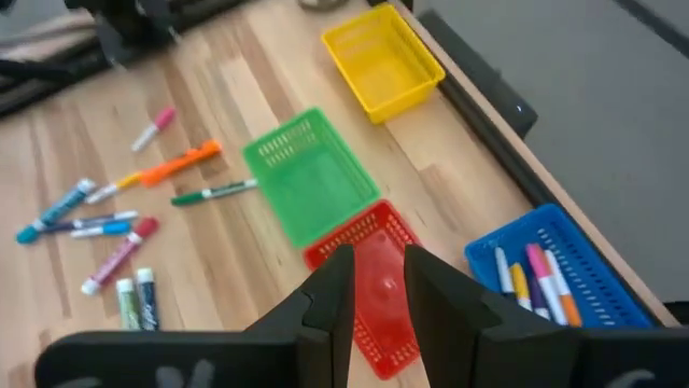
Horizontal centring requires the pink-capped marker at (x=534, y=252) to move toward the left.
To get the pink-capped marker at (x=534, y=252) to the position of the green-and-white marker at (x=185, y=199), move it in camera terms 435 millimeters to the left, 59 millimeters up and 88 millimeters forward.
